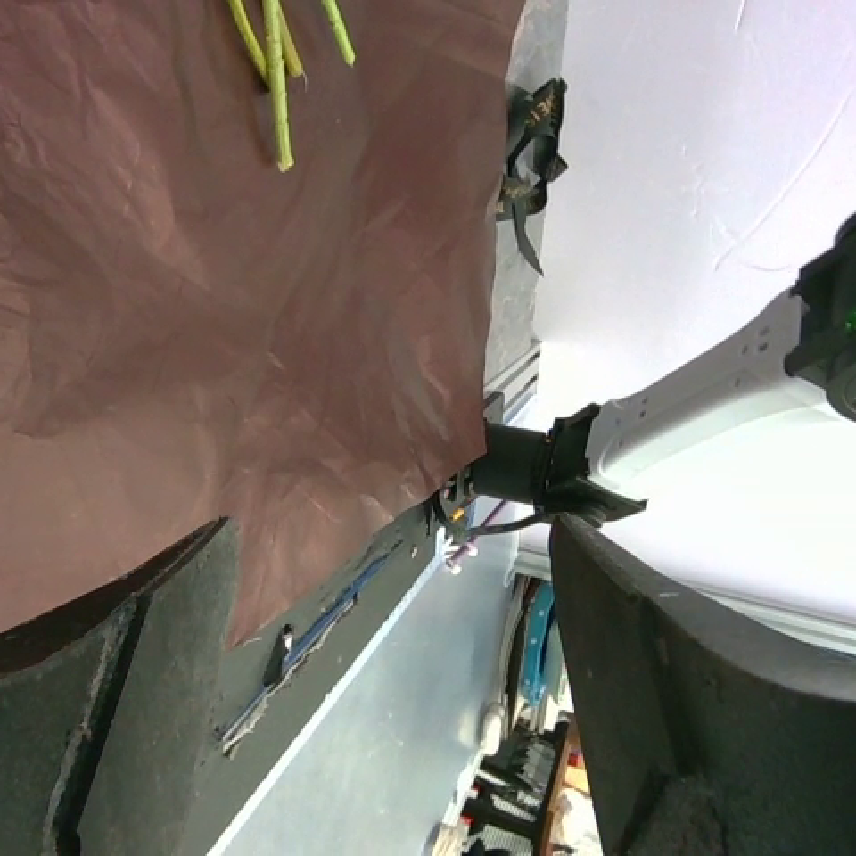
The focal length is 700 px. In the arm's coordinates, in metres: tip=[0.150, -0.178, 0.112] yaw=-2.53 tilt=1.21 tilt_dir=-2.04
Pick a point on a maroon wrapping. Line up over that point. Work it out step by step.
Maroon wrapping: at (109, 334)
Going straight down, the gripper lands at: (31, 439)
Gap right in the picture ≈ 0.034 m
Gap up in the picture ≈ 0.020 m
Picture right, in the arm's axes = (cos(yaw), sin(yaw)) = (cos(-2.53), sin(-2.53)) = (-0.819, -0.574)
Picture up, in the arm's axes = (-sin(yaw), cos(yaw)) = (0.574, -0.819)
Move = gap right · picture right + gap up · picture up = 0.034 · (-0.819, -0.574) + 0.020 · (0.574, -0.819) = (-0.016, -0.036) m
New position = tip + move = (0.150, -0.178) + (-0.016, -0.036) = (0.134, -0.214) m
Length of the move = √((-0.016)² + (-0.036)²) = 0.039 m
Lined up before the move (within 0.02 m)? 0.039 ≥ 0.02, so no
